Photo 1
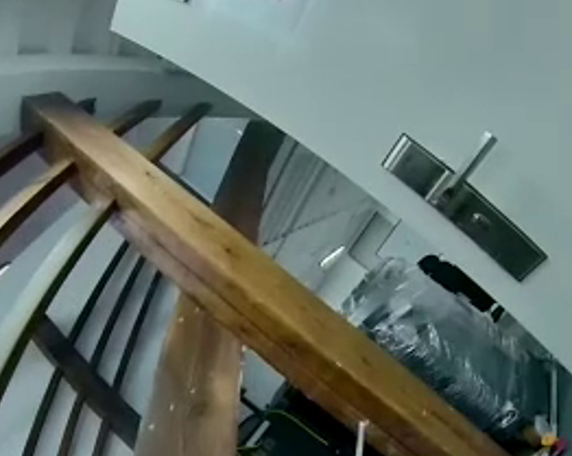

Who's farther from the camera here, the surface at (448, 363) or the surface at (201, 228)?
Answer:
surface at (448, 363)
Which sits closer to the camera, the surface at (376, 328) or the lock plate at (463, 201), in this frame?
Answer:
lock plate at (463, 201)
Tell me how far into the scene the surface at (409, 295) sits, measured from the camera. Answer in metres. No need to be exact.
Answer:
1.25
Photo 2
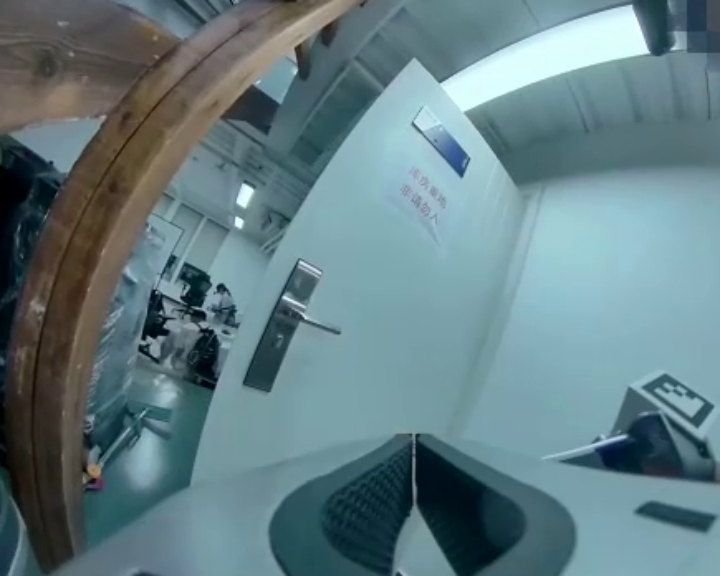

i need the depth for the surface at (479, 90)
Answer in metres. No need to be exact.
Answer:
0.94
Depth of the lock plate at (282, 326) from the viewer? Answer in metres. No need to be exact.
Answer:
0.63
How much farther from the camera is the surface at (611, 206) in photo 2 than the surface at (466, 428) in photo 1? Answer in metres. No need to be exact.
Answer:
0.12
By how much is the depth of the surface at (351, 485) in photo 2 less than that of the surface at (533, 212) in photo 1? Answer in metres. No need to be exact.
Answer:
0.43
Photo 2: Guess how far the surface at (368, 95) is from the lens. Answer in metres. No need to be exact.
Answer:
1.69
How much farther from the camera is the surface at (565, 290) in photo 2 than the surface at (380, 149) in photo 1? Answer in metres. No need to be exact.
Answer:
0.19
